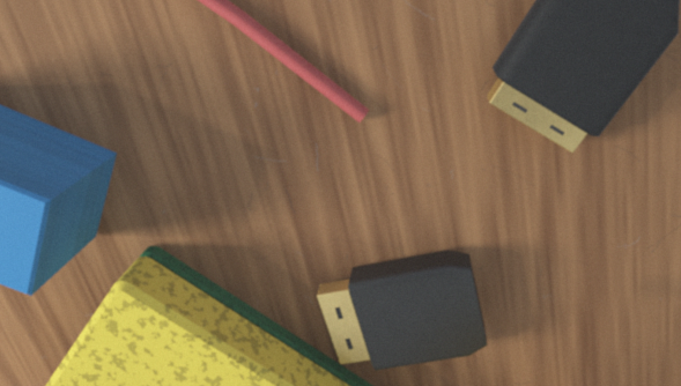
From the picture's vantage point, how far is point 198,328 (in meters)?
0.178

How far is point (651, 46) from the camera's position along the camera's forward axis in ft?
0.459

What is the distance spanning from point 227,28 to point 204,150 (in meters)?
0.036

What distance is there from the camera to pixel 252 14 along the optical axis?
0.537 ft

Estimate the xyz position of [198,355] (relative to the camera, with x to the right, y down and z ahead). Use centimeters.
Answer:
(-4.1, 4.7, 18.0)

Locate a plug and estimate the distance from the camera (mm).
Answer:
(405, 311), 178 mm

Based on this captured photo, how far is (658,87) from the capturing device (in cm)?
15.6

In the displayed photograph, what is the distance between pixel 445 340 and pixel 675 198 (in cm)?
7.8

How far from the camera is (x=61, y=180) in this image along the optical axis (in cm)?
16.1

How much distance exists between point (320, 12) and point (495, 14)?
4.5 cm

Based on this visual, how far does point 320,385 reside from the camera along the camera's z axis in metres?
0.190

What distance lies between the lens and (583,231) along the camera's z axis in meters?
0.174

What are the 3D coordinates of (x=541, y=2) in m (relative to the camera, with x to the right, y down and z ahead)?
(0.047, -0.045, 0.142)

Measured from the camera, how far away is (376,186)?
178mm
